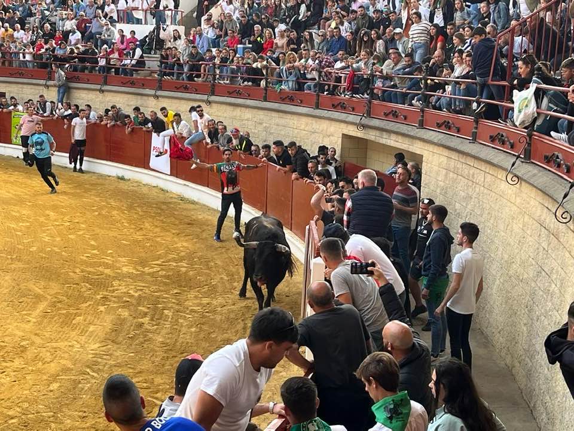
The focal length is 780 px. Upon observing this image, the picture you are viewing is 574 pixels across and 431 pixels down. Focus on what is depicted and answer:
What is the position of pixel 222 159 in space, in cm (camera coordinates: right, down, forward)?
(-148, -128, 1795)

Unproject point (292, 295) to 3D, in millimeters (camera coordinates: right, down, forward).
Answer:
(86, 1208, 11828)

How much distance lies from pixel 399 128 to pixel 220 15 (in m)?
12.8

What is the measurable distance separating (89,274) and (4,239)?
2682mm

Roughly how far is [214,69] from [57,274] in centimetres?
1060

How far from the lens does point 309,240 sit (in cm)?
1055

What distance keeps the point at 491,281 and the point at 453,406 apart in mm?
5687

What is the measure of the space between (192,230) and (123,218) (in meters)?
1.79

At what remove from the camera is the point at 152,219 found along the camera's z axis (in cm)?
1670

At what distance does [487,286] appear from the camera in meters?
9.58

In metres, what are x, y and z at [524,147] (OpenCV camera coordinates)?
(2.62, -0.75, 8.61)

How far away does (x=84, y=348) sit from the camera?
937cm

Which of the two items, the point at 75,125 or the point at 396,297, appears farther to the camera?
the point at 75,125

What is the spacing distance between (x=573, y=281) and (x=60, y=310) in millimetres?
6875

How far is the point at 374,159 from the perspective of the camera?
1673 centimetres

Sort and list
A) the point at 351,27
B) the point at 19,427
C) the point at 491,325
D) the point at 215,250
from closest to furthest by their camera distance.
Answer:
the point at 19,427, the point at 491,325, the point at 215,250, the point at 351,27

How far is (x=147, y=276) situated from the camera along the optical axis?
1260 centimetres

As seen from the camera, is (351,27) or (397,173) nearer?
(397,173)

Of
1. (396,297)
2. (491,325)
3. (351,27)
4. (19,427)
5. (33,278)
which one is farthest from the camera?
(351,27)

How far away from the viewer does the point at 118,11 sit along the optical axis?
102 ft

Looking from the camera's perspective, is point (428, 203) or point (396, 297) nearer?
point (396, 297)

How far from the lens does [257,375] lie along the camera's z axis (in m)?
3.95

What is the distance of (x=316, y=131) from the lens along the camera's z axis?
1753cm
